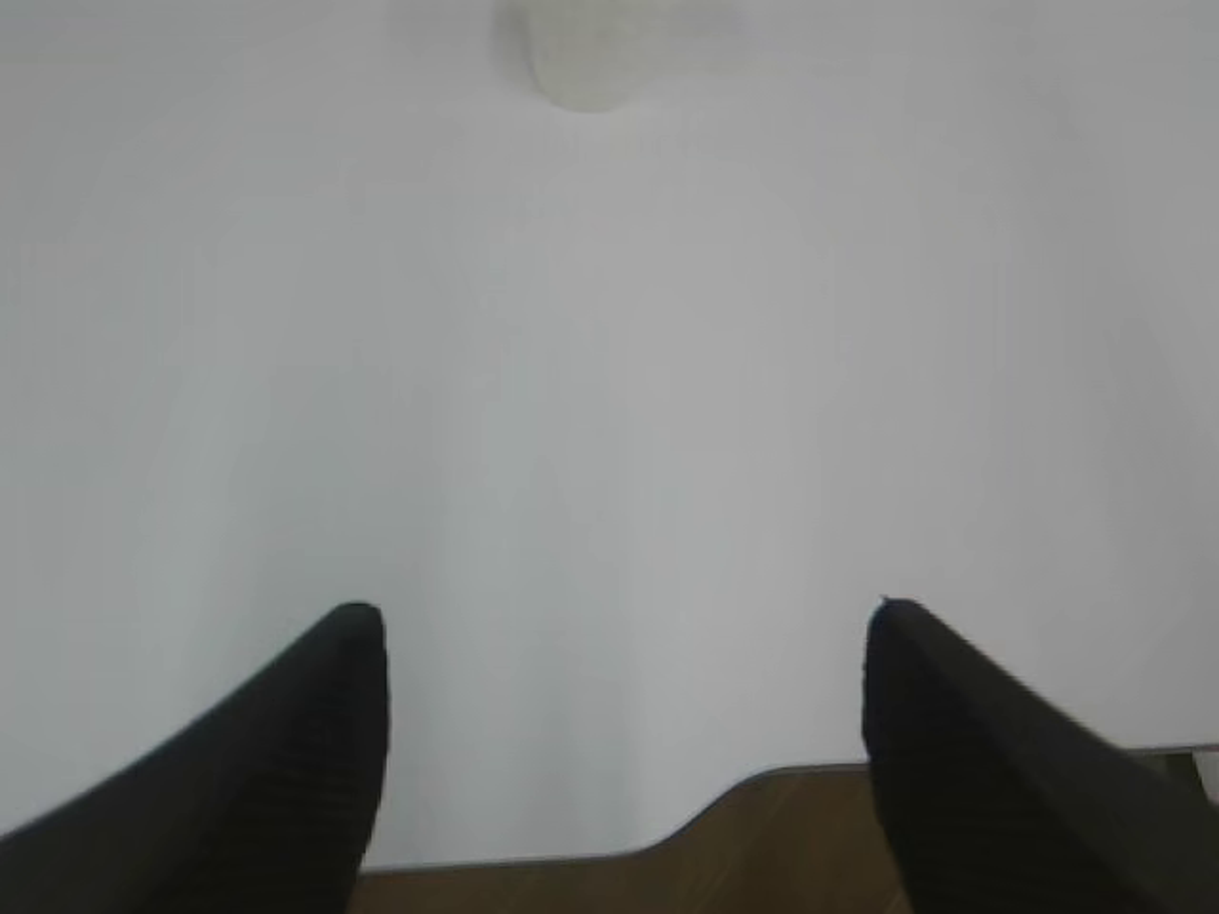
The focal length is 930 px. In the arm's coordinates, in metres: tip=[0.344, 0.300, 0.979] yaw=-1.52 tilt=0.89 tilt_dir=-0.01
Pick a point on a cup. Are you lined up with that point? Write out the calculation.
Cup: pixel (593, 54)
Spot straight below the gripper: (564, 849)
Gap right in the picture ≈ 0.000 m
Gap up in the picture ≈ 0.320 m
Picture right, in the arm's axes = (cos(yaw), sin(yaw)) = (cos(-1.52), sin(-1.52)) = (0.051, -0.999)
Picture up, in the arm's axes = (-sin(yaw), cos(yaw)) = (0.999, 0.051)
Move = gap right × picture right + gap up × picture up = 0.000 × (0.051, -0.999) + 0.320 × (0.999, 0.051) = (0.320, 0.016) m
Goal = tip + move = (0.344, 0.300) + (0.320, 0.016) = (0.664, 0.316) m
Distance to move = √(0.320² + 0.016²) = 0.320 m
Lined up (within 0.02 m)? 0.320 ≥ 0.02, so no
